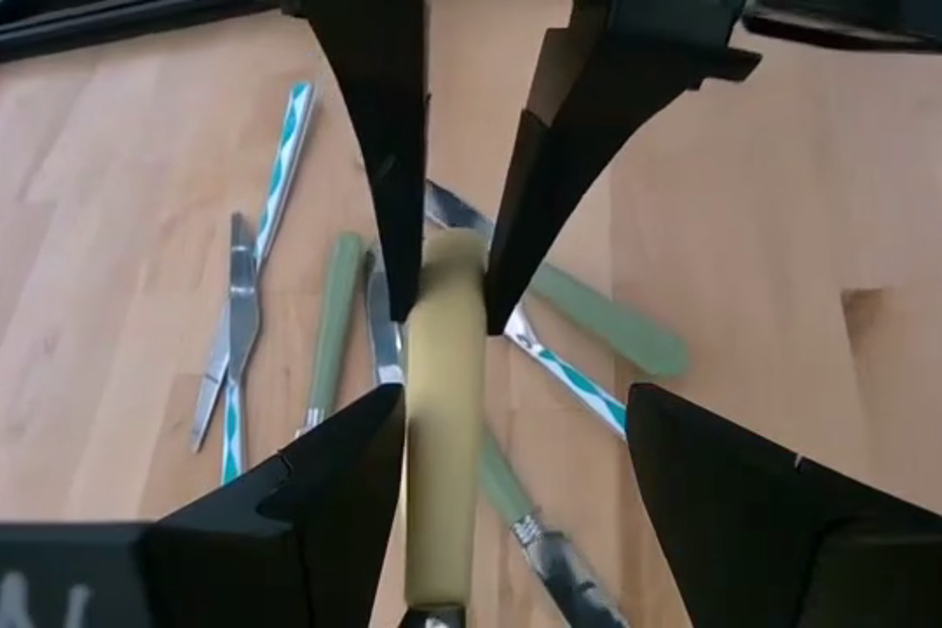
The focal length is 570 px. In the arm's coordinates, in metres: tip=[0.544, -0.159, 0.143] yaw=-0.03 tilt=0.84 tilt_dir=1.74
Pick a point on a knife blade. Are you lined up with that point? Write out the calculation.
Knife blade: at (571, 583)
Spot straight below the gripper: (566, 518)
Offset right in the picture ~ 0.000 m
Offset up in the picture ~ -0.024 m
Picture right, in the arm's axes = (cos(yaw), sin(yaw)) = (cos(-0.03), sin(-0.03)) = (1.000, -0.030)
Picture up, in the arm's axes = (-sin(yaw), cos(yaw)) = (0.030, 1.000)
Move = offset right * picture right + offset up * picture up = 0.000 * (1.000, -0.030) + (-0.024) * (0.030, 1.000) = (-0.001, -0.024) m
New position = tip + move = (0.544, -0.159) + (-0.001, -0.024) = (0.543, -0.183) m
Length of the move = sqrt((-0.001)**2 + (-0.024)**2) = 0.024 m
Lined up (within 0.02 m)? 0.024 >= 0.02, so no
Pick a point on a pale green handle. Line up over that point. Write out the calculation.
Pale green handle: at (349, 245)
Spot straight below the gripper: (566, 518)
Offset right in the picture ~ -0.104 m
Offset up in the picture ~ 0.145 m
Picture right, in the arm's axes = (cos(yaw), sin(yaw)) = (cos(-0.03), sin(-0.03)) = (1.000, -0.030)
Picture up, in the arm's axes = (-sin(yaw), cos(yaw)) = (0.030, 1.000)
Move = offset right * picture right + offset up * picture up = -0.104 * (1.000, -0.030) + 0.145 * (0.030, 1.000) = (-0.100, 0.148) m
New position = tip + move = (0.544, -0.159) + (-0.100, 0.148) = (0.444, -0.011) m
Length of the move = sqrt((-0.100)**2 + 0.148**2) = 0.179 m
Lined up before moving (within 0.02 m)? 0.179 >= 0.02, so no
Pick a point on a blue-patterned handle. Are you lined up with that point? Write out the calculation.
Blue-patterned handle: at (299, 105)
Spot straight below the gripper: (566, 518)
Offset right in the picture ~ -0.149 m
Offset up in the picture ~ 0.258 m
Picture right, in the arm's axes = (cos(yaw), sin(yaw)) = (cos(-0.03), sin(-0.03)) = (1.000, -0.030)
Picture up, in the arm's axes = (-sin(yaw), cos(yaw)) = (0.030, 1.000)
Move = offset right * picture right + offset up * picture up = -0.149 * (1.000, -0.030) + 0.258 * (0.030, 1.000) = (-0.141, 0.262) m
New position = tip + move = (0.544, -0.159) + (-0.141, 0.262) = (0.403, 0.103) m
Length of the move = sqrt((-0.141)**2 + 0.262**2) = 0.298 m
Lined up (within 0.02 m)? 0.298 >= 0.02, so no
